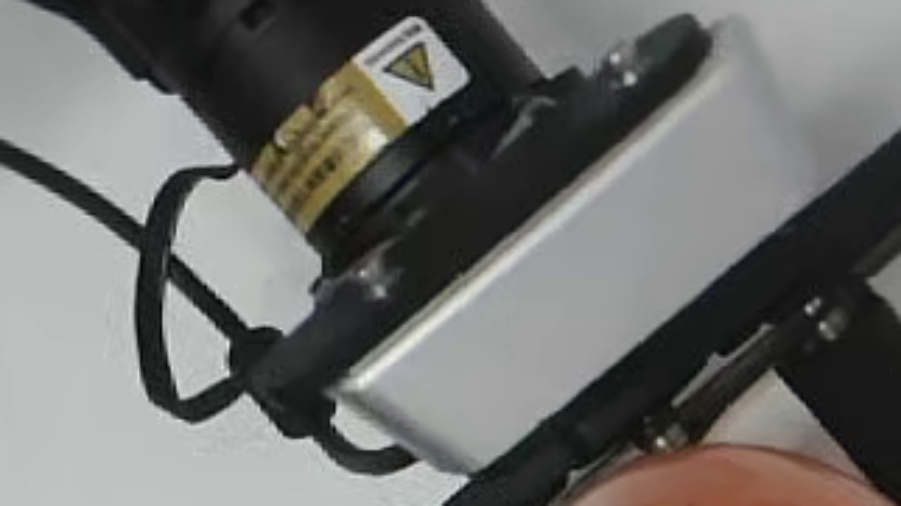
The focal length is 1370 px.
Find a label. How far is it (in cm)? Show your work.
Position in the image: (407, 74)
Endpoints: (272, 198), (440, 42)
Size in pixels = √((440 − 272)² + (198 − 42)²) = 229 px
True size ≈ 5.1 cm
Distance = focal length × true size / size in pixels = 1370 × 5.1 / 229 = 30.5 cm
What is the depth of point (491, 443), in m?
0.233
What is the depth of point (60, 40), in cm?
42.1
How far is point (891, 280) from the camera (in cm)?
39.2
